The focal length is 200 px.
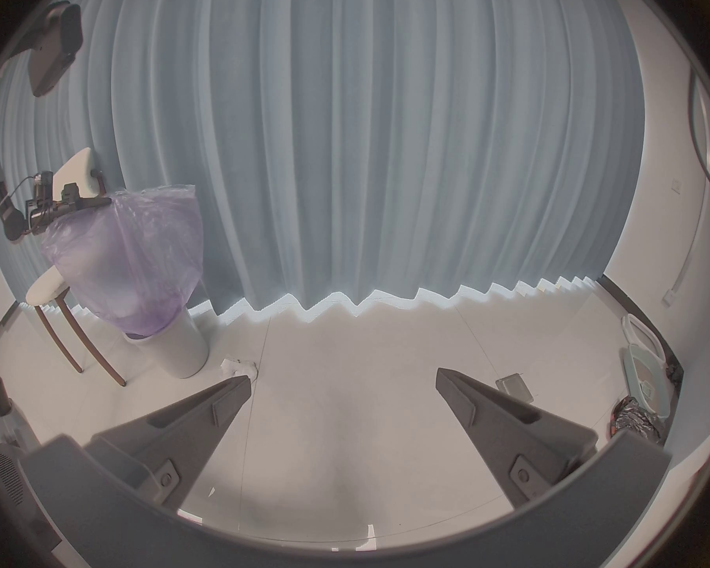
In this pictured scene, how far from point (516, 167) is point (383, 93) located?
0.49m

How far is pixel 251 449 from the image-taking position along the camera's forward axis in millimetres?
393

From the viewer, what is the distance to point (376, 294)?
34.61 inches

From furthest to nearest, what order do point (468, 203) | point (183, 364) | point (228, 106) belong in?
point (468, 203)
point (183, 364)
point (228, 106)

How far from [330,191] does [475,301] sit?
0.75m

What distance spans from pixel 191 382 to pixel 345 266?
2.176ft

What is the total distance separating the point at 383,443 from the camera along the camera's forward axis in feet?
1.42

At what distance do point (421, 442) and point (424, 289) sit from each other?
607 millimetres

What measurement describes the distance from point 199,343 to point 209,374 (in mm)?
108

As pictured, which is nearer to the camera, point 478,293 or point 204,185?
point 204,185

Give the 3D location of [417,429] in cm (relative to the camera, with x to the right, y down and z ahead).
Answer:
(16.7, 38.1, 46.0)

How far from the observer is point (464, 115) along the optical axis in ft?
1.41

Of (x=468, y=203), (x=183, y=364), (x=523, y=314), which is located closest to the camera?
(x=183, y=364)

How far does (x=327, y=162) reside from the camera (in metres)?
0.51

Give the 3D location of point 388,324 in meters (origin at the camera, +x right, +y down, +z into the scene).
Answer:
(0.126, 0.150, 0.748)

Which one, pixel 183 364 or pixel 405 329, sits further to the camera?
pixel 405 329

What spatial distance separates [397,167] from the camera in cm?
52.7

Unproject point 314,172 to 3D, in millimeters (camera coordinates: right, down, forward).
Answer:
(-110, -309, 515)

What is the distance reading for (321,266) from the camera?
716 millimetres

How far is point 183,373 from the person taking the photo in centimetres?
48.8

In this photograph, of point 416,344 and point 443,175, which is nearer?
point 443,175

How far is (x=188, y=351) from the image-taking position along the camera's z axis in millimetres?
488

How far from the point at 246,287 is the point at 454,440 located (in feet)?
2.65
